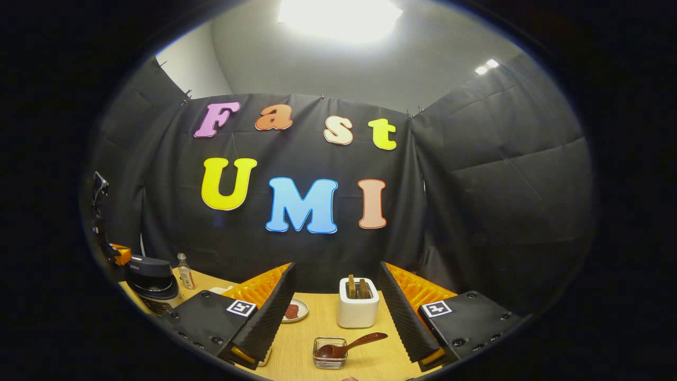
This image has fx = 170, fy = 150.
Tell me the distance between point (208, 246) and the white toaster at (358, 310).
[a] 835 millimetres [b] 416 millimetres
Answer: a
Is the plate at (302, 312) at less than 1000 millimetres from the camera?
[a] No [b] Yes
Answer: b
What distance is the white toaster at (358, 310) from the camera at?
[a] 181 millimetres [b] 383 millimetres [c] 811 millimetres [d] 86 millimetres
Answer: b
Which is at a greater distance from the camera, point (208, 246) or point (288, 102)?
[a] point (288, 102) [b] point (208, 246)
Answer: a
Can you tell how far point (347, 208) is from the camera?
[a] 1971 millimetres [b] 199 millimetres [c] 918 millimetres [d] 427 millimetres
Answer: c
How far is point (465, 118) from me, looking through this camera?
[a] 1524 millimetres [b] 727 millimetres [c] 347 millimetres
Answer: b
Find the depth of point (429, 203).
[a] 1752 millimetres [b] 899 millimetres
Answer: b
